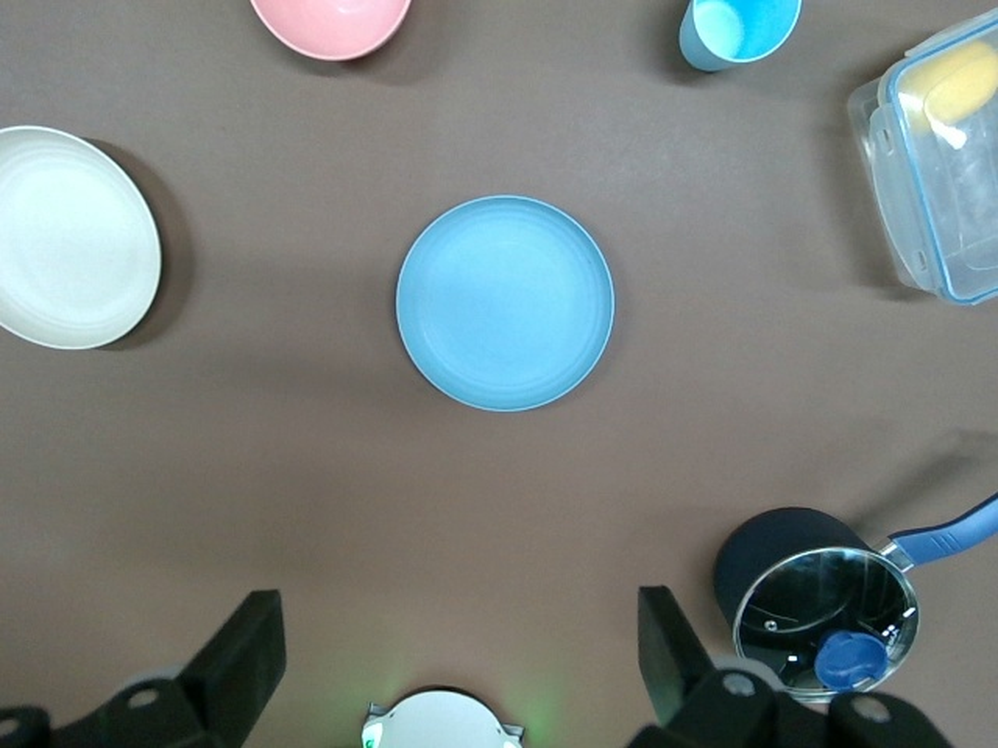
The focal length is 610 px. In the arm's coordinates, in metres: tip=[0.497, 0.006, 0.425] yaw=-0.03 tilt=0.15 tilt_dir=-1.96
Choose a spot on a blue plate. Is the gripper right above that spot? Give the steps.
Blue plate: pixel (504, 304)
Where the gripper would land: (510, 323)
Gap right in the image ≈ -0.007 m
Gap up in the image ≈ 0.018 m
Image right, in the arm's axes = (cos(yaw), sin(yaw)) = (cos(-0.03), sin(-0.03)) = (1.000, -0.030)
Image up, in the arm's axes = (-sin(yaw), cos(yaw)) = (0.030, 1.000)
Move = gap right · image right + gap up · image up = -0.007 · (1.000, -0.030) + 0.018 · (0.030, 1.000) = (-0.006, 0.018) m
Goal = tip + move = (0.497, 0.006) + (-0.006, 0.018) = (0.491, 0.024) m
Distance to move = √((-0.006)² + 0.018²) = 0.019 m
Lined up (within 0.02 m)? 0.019 < 0.02, so yes
